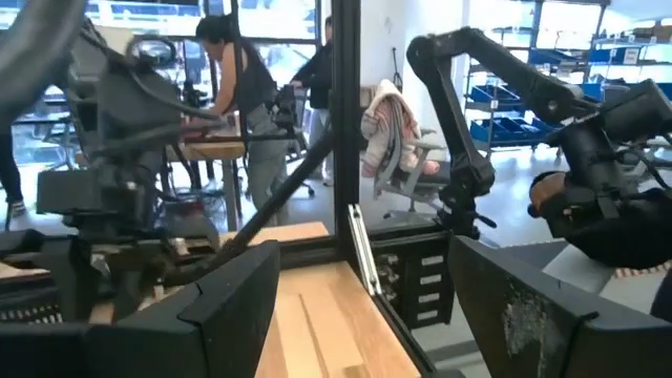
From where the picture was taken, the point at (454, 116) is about 614 mm away.
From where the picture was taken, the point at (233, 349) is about 70 mm away.
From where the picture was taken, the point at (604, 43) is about 3931 mm away.
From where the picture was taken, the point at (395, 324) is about 454 mm away.
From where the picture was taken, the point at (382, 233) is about 664 mm away.
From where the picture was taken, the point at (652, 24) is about 3693 mm away.
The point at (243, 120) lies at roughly 1925 mm from the camera.
